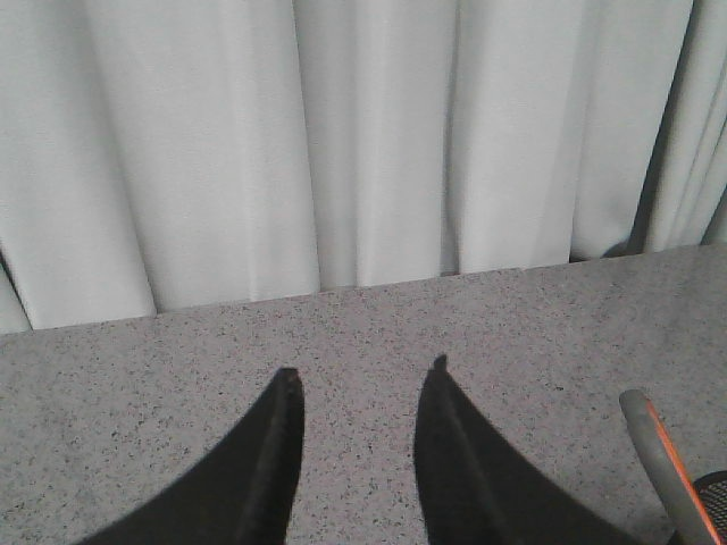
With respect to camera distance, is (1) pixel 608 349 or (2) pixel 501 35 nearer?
(2) pixel 501 35

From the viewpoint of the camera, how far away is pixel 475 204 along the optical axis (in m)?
0.566

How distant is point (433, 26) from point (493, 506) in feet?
1.478

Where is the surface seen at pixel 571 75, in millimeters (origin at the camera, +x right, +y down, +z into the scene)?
(180, -151, 490)

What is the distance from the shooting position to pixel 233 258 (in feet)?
1.791

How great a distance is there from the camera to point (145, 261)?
20.82 inches

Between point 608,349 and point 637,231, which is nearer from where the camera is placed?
point 608,349

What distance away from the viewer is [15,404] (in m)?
0.438

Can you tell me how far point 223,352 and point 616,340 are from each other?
360mm

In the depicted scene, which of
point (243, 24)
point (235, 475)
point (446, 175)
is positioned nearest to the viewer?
point (235, 475)

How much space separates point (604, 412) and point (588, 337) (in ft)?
0.293

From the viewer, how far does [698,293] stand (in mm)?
589

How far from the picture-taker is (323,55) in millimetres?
465

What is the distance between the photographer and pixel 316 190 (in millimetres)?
528

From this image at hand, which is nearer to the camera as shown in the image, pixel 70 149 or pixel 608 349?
pixel 70 149

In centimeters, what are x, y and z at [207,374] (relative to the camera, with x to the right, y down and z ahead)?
(-13.1, 10.4, 47.1)

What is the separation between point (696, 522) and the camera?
230 mm

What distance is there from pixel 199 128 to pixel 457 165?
0.246 meters

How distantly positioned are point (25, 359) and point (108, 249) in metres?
0.114

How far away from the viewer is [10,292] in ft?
1.599

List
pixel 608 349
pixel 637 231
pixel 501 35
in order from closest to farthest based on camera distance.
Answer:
pixel 501 35
pixel 608 349
pixel 637 231

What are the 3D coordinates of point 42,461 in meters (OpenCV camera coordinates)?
(-0.226, 0.149, 0.398)

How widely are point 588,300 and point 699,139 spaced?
211 mm
